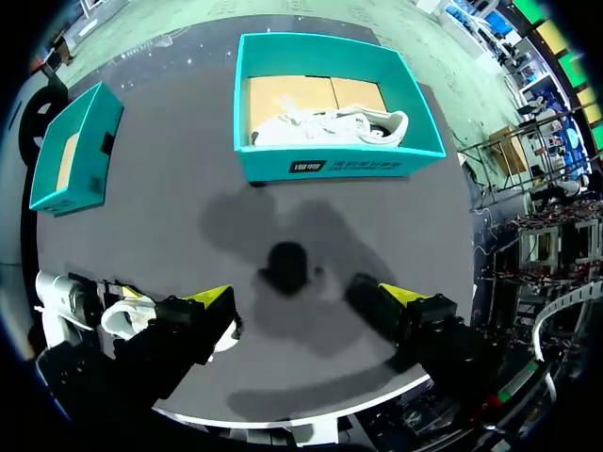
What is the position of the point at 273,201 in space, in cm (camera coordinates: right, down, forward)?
(-6.1, -3.1, 37.7)

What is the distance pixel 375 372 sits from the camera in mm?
368

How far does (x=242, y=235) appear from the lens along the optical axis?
36.0 centimetres

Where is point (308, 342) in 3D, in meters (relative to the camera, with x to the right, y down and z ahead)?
(0.005, 0.257, 0.355)

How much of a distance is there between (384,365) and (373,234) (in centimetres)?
34.8

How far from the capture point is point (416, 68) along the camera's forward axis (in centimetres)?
157.0

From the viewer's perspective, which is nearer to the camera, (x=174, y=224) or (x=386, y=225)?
(x=174, y=224)

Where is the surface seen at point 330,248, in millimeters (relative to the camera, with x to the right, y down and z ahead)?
(47, 60, 385)

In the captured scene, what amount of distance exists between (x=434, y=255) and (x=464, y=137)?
2025 millimetres

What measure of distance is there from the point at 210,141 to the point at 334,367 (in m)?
0.569

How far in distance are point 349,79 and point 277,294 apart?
0.553 m

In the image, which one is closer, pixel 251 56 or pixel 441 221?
pixel 251 56

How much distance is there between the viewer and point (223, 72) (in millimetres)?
393

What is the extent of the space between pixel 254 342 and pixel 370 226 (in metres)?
0.340

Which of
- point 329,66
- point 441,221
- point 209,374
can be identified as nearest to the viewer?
point 209,374

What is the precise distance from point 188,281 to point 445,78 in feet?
10.358

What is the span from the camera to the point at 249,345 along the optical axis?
1.096 ft

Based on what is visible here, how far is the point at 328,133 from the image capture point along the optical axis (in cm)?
30.8

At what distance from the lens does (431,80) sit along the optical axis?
1.581m

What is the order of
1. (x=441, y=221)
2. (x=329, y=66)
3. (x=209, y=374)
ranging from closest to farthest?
(x=209, y=374), (x=329, y=66), (x=441, y=221)

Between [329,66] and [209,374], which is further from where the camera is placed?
[329,66]

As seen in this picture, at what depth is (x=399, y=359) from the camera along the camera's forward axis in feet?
1.254

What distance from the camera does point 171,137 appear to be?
355 mm
